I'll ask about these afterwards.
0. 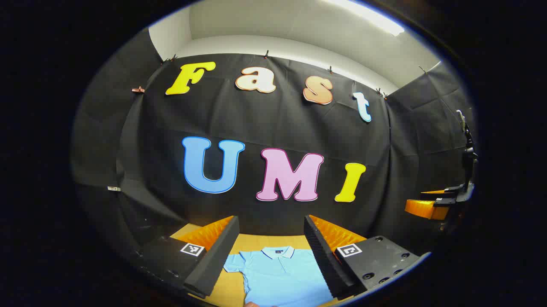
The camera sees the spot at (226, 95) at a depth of 67.4 cm.
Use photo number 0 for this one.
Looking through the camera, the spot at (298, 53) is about 83.6 cm away.
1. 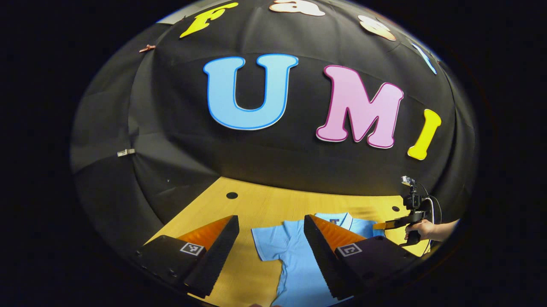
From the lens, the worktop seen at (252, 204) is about 52.7 cm away.
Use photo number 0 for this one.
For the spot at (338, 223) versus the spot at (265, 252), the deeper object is the spot at (338, 223).
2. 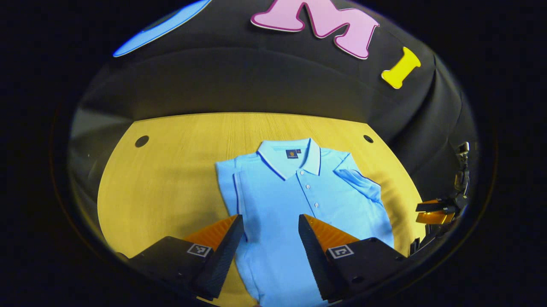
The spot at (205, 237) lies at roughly 8.2 cm from the camera.
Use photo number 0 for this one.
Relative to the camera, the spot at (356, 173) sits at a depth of 74.4 cm.
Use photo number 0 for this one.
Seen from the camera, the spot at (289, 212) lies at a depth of 71.2 cm.
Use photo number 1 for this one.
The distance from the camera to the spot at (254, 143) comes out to 50.2 cm.
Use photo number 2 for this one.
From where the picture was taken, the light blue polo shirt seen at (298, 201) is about 24.3 cm away.
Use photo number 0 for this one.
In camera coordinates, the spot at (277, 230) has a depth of 72.9 cm.
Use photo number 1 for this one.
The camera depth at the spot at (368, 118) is 37.0 cm.
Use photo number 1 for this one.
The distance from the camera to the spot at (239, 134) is 48.7 cm.
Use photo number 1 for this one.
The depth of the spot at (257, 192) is 61.1 cm.
